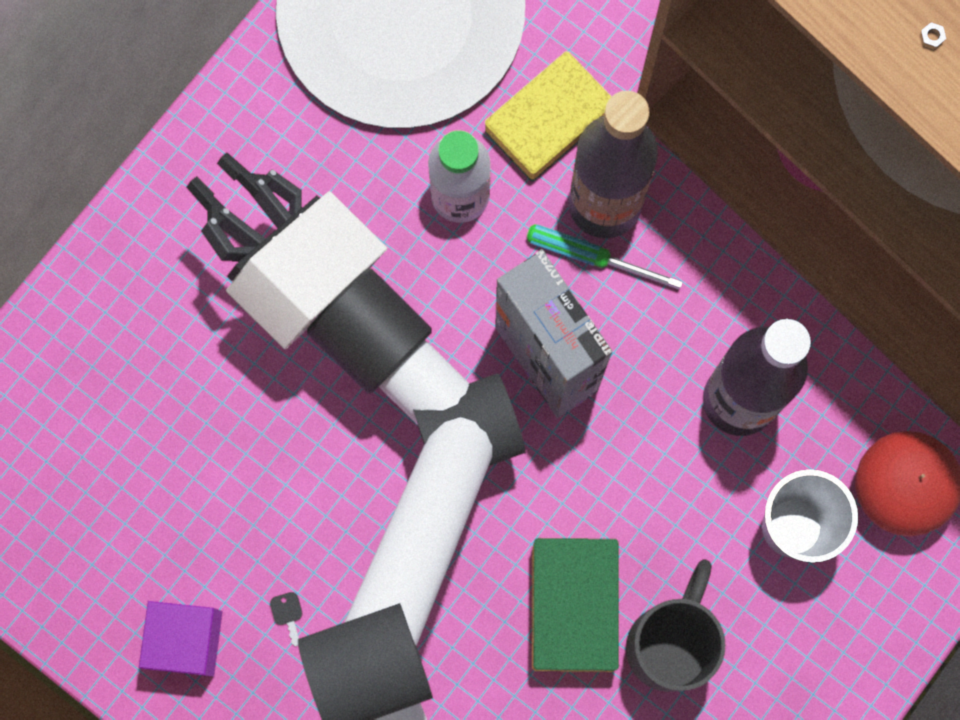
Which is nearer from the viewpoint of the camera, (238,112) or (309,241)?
(309,241)

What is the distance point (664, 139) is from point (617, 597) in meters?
0.38

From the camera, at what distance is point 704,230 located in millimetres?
1484

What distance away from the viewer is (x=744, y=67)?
130.4 cm

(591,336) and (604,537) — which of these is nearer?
(591,336)

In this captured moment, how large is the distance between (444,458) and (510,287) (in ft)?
0.43

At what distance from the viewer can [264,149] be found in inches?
58.97

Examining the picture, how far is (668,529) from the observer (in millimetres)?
1438

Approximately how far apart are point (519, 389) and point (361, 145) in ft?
0.79

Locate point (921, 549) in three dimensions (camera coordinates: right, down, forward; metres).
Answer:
(0.347, 0.149, 1.435)

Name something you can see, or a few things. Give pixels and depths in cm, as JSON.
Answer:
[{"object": "bottle", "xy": [459, 177], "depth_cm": 138.8}, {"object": "cup", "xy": [809, 516], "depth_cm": 143.6}]

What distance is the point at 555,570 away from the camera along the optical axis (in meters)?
1.39

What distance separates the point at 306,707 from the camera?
1.41 m

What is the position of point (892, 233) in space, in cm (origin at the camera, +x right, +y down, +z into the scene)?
(28.9, -8.9, 128.1)

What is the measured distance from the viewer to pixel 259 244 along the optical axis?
1354 mm

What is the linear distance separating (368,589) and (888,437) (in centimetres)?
44.3

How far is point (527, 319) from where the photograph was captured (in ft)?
4.26

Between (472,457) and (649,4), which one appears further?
(649,4)
